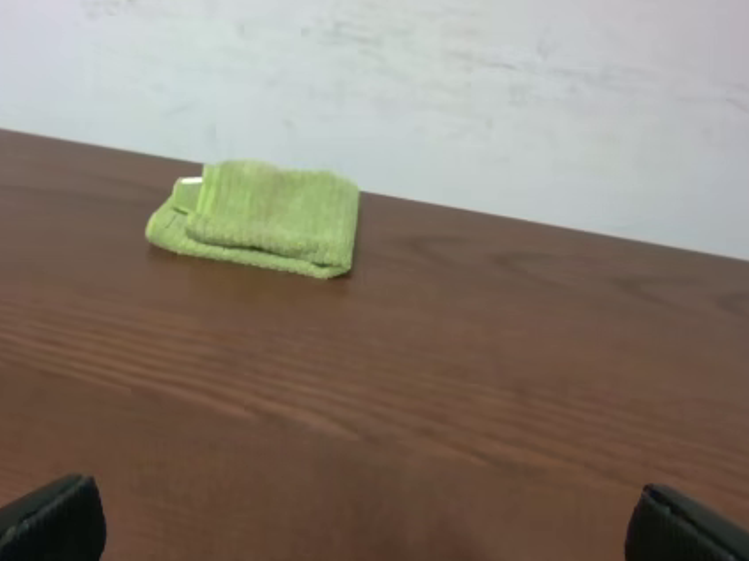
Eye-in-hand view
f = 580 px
- left/right shift for the cloth at (264, 216) (inches): left by 3.2
- TCP approach offset of the cloth at (264, 216) (inches): 15.5
